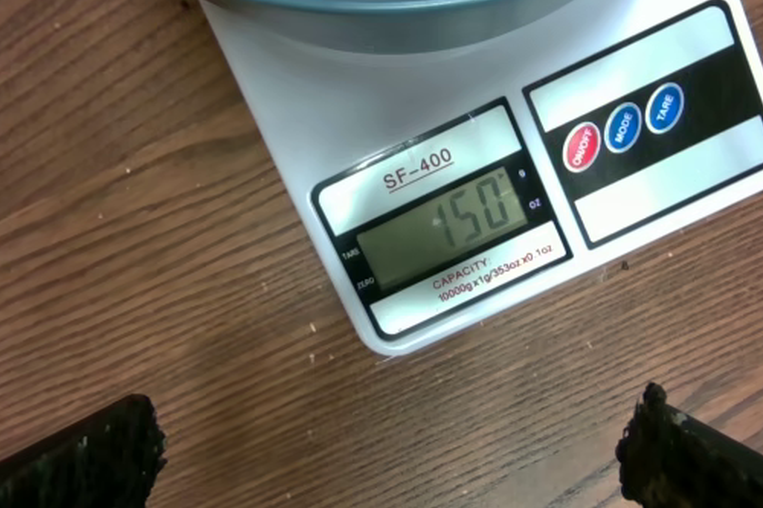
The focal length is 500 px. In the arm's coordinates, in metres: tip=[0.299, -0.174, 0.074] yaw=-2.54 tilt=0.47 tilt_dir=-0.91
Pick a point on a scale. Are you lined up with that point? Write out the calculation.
Scale: pixel (490, 162)
Going straight down, the gripper lands at: (406, 356)
Offset right in the image ≈ 0.026 m
Offset up in the image ≈ 0.062 m
Image right, in the arm's axes = (cos(yaw), sin(yaw)) = (cos(-2.54), sin(-2.54)) = (-0.824, -0.566)
Image up, in the arm's axes = (-sin(yaw), cos(yaw)) = (0.566, -0.824)
Move = offset right * image right + offset up * image up = 0.026 * (-0.824, -0.566) + 0.062 * (0.566, -0.824) = (0.014, -0.066) m
Target = tip + move = (0.299, -0.174) + (0.014, -0.066) = (0.313, -0.240) m
Distance to move = sqrt(0.014^2 + (-0.066)^2) = 0.067 m
Lined up (within 0.02 m)? 0.067 >= 0.02, so no
